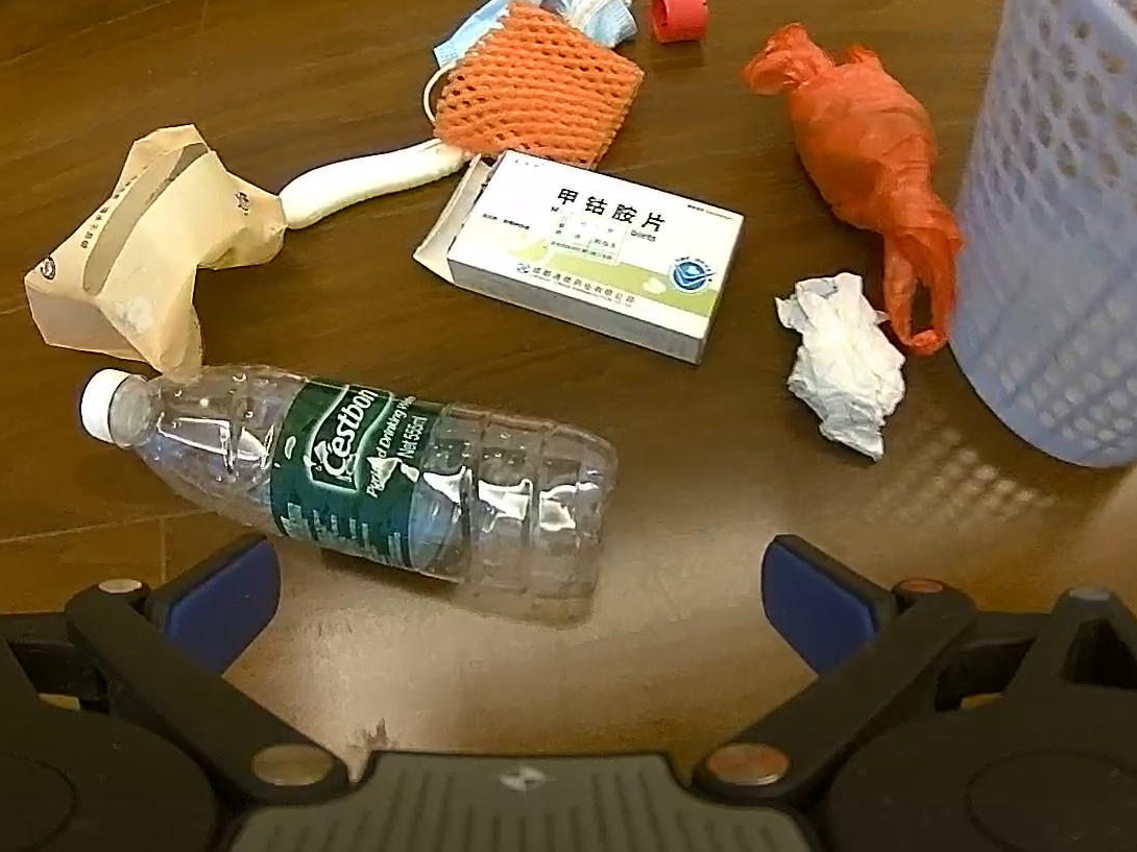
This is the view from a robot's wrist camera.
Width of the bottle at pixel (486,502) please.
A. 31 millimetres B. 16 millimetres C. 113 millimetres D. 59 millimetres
D.

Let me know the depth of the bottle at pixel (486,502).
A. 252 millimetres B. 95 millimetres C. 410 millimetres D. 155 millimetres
A.

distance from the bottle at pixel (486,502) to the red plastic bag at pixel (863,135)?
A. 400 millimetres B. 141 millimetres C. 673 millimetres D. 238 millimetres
D.

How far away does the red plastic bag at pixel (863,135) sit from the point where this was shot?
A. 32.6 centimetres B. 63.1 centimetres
A.

